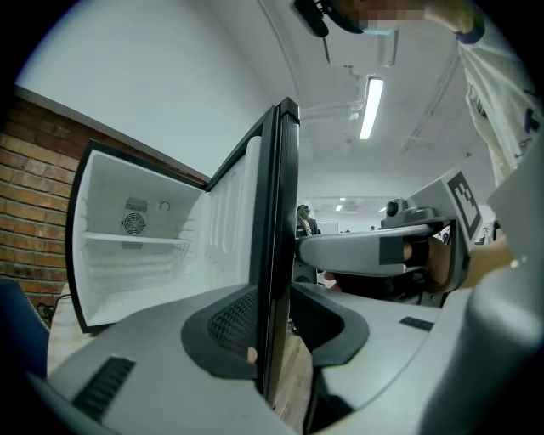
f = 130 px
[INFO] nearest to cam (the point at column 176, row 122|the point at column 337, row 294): The point at column 337, row 294
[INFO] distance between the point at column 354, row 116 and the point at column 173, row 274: 2617 millimeters
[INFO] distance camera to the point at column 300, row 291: 98 millimeters
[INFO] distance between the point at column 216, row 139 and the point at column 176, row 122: 333 millimeters
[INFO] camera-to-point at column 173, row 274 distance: 504 millimeters
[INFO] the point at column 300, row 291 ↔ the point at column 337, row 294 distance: 30 millimeters
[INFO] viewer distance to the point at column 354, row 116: 1401 millimeters
